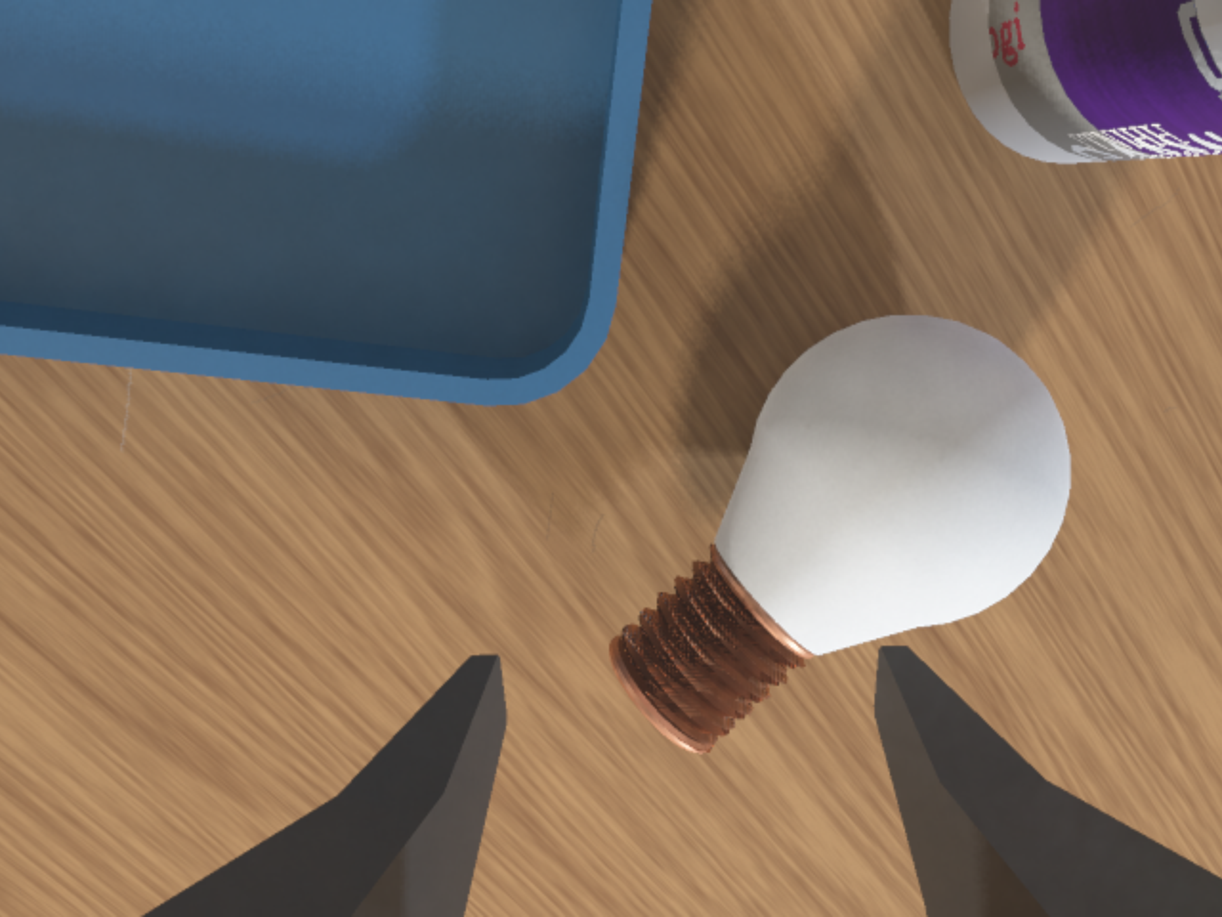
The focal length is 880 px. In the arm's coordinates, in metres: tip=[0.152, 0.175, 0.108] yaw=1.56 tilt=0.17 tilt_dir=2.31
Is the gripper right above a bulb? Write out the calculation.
Bulb: pixel (856, 518)
Spot straight below the gripper: (644, 503)
Offset right in the picture: about 0.026 m
Offset up in the picture: about 0.012 m
Picture right, in the arm's axes = (cos(yaw), sin(yaw)) = (cos(1.56), sin(1.56)) = (0.011, 1.000)
Picture up, in the arm's axes = (-sin(yaw), cos(yaw)) = (-1.000, 0.011)
Move = offset right * picture right + offset up * picture up = 0.026 * (0.011, 1.000) + 0.012 * (-1.000, 0.011) = (-0.012, 0.026) m
Target = tip + move = (0.152, 0.175) + (-0.012, 0.026) = (0.140, 0.201) m
Distance to move = sqrt((-0.012)^2 + 0.026^2) = 0.029 m
Lined up (within 0.02 m)? 0.029 >= 0.02, so no
